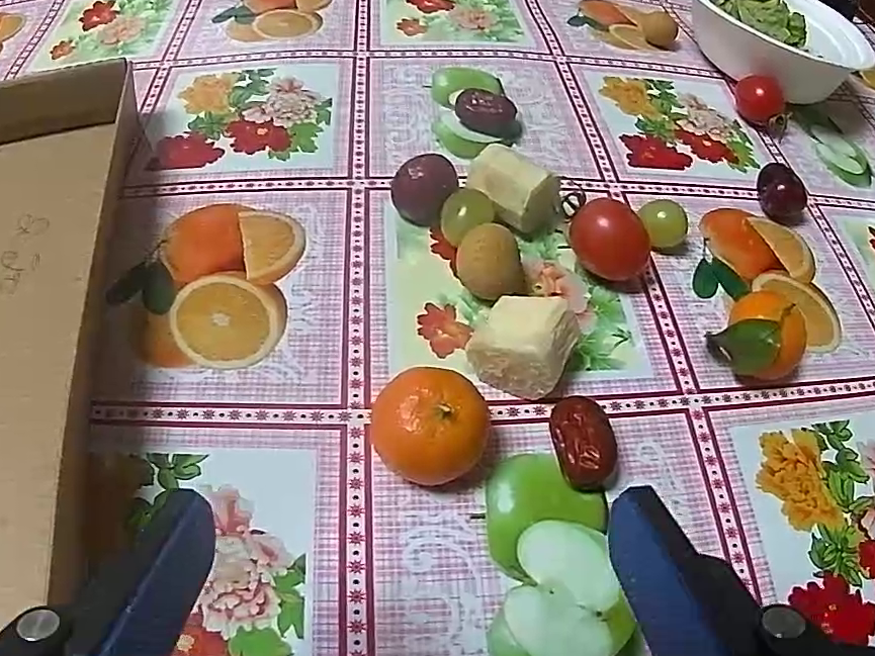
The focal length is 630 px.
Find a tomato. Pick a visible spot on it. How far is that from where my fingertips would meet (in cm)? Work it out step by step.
Where the fingertips would meet: at (408, 493), depth ≈ 13.1 cm
Tomato: at (606, 230), depth ≈ 23.2 cm
Forward = object depth − fingertip depth = 23.2 − 13.1 = 10.1 cm
Right of the fingertips ≈ 7.7 cm
Down from the fingertips ≈ -7.4 cm
Total distance = √(forward² + right² + down²) = √(10.1² + 7.7² + (-7.4)²) = 14.7 cm
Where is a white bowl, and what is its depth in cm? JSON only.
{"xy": [837, 48], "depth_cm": 33.9}
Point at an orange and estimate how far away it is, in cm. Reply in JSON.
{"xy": [230, 321], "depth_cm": 23.2}
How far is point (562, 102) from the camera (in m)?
0.331
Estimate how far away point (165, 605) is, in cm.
8.5
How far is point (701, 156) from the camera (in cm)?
31.0
